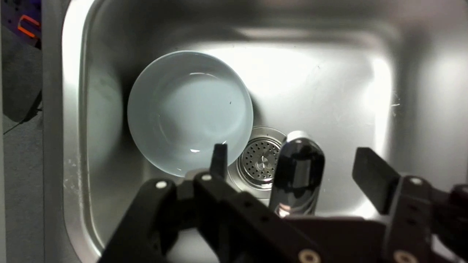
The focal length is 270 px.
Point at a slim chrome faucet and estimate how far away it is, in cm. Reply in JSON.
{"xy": [301, 157], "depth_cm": 14.9}
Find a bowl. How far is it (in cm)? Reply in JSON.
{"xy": [191, 109], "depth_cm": 44.8}
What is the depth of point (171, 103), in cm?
44.7
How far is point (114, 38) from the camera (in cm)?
34.0
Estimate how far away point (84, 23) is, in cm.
30.0
